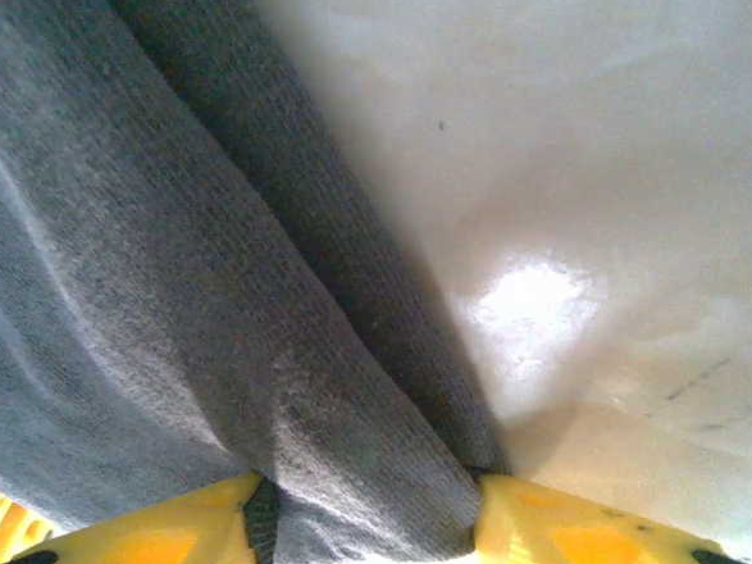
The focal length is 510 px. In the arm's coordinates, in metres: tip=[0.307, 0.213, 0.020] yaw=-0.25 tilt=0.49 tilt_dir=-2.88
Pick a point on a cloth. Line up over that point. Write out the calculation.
Cloth: at (194, 305)
Where the gripper would land: (375, 498)
Error right in the picture ≈ -0.028 m
Error up in the picture ≈ 0.038 m
Picture right, in the arm's axes = (cos(yaw), sin(yaw)) = (cos(-0.25), sin(-0.25)) = (0.969, -0.247)
Picture up, in the arm's axes = (-sin(yaw), cos(yaw)) = (0.247, 0.969)
Move = error right × picture right + error up × picture up = -0.028 × (0.969, -0.247) + 0.038 × (0.247, 0.969) = (-0.018, 0.044) m
Target = tip + move = (0.307, 0.213) + (-0.018, 0.044) = (0.289, 0.257) m
Length of the move = √((-0.018)² + 0.044²) = 0.048 m
Lined up before the move (within 0.02 m)? 0.048 ≥ 0.02, so no
